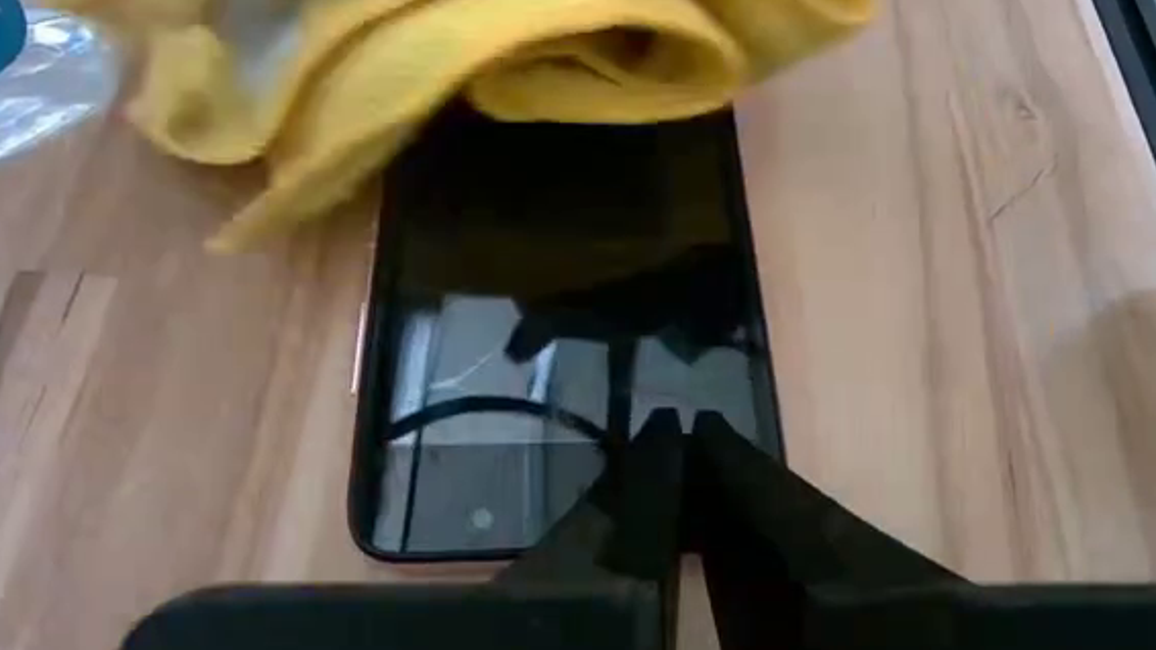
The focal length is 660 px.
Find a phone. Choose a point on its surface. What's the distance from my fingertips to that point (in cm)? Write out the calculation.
Where the fingertips would meet: at (692, 450), depth: about 11.0 cm
Phone: at (568, 315), depth: about 10.8 cm
Ahead = object depth - fingertip depth = 10.8 - 11.0 = -0.2 cm
Right of the fingertips: about -2.0 cm
Down from the fingertips: about -2.2 cm
Distance = sqrt(ahead^2 + right^2 + down^2) = sqrt((-0.2)^2 + (-2.0)^2 + (-2.2)^2) = 3.0 cm
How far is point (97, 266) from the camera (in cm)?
10.4
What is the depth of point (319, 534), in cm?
9.4
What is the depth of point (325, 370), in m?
0.102
